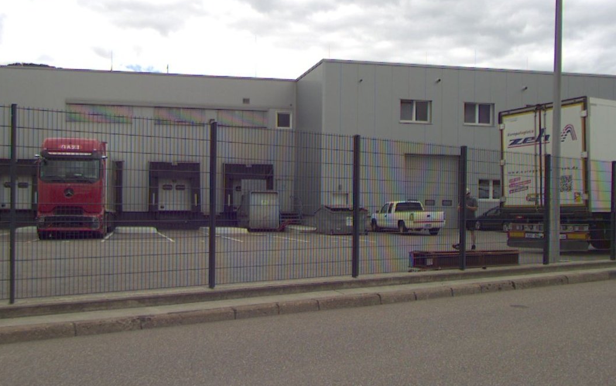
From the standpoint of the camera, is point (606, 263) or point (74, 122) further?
point (74, 122)

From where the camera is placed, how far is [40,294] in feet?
19.7

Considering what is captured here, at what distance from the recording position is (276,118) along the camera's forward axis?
40580 millimetres

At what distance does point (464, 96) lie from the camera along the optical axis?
38.2m

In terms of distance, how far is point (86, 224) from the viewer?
20871mm

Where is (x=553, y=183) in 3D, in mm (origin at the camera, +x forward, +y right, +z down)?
(13309, 5221, -186)

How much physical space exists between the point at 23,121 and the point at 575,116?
105 ft

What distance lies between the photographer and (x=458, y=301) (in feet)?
27.8

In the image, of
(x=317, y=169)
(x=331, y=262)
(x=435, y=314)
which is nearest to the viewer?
(x=435, y=314)

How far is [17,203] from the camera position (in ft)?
116

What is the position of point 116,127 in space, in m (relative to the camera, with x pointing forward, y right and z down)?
(37.24, -12.82, -4.26)

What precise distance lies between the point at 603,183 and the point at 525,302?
9198mm

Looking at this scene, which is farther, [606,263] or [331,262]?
[606,263]

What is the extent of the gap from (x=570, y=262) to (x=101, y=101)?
31703 mm

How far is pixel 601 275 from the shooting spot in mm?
12091

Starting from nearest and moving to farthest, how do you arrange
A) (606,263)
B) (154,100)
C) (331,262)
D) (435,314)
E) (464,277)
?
(435,314), (464,277), (331,262), (606,263), (154,100)

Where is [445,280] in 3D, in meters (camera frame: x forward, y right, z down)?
(9.71, 2.19, 1.35)

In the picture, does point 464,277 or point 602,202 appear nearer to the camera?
point 464,277

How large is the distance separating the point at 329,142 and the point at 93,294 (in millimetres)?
29574

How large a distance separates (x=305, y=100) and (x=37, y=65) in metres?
17.7

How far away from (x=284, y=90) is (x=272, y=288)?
33889 mm

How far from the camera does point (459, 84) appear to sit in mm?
38053

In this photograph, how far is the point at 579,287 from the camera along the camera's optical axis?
10.4m
